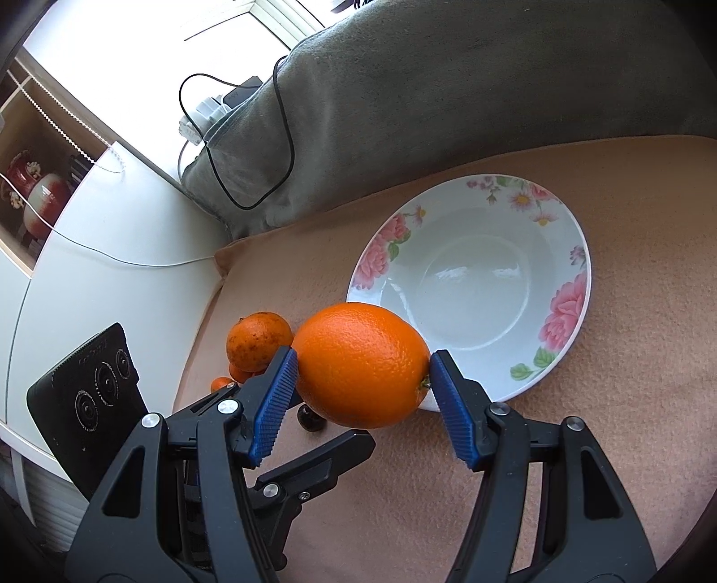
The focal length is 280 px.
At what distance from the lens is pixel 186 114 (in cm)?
28.3

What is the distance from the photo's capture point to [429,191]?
228mm

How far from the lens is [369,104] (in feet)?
0.64

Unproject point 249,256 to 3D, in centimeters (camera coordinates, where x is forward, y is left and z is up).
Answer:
(48.6, 20.8, 5.0)

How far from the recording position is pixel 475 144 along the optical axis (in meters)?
0.21

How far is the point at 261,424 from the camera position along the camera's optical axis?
7.2 centimetres

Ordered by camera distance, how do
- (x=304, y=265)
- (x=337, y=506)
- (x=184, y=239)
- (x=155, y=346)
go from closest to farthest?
(x=337, y=506) < (x=304, y=265) < (x=155, y=346) < (x=184, y=239)

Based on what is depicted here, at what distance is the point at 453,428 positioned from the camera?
8.1 cm

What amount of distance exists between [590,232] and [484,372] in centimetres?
12.7

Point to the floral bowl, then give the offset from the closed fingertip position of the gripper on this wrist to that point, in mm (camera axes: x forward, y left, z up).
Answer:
(515, 202), offset (47, -114, 97)

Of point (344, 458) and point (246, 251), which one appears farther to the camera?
point (246, 251)

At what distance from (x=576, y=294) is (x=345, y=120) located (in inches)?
8.79

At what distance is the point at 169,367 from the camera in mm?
420

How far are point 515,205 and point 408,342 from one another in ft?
0.46

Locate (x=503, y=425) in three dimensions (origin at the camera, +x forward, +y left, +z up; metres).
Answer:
(0.066, -0.042, -0.042)

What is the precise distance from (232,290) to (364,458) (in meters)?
0.44

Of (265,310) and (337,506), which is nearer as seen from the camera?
(337,506)

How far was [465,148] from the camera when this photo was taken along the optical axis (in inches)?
8.53
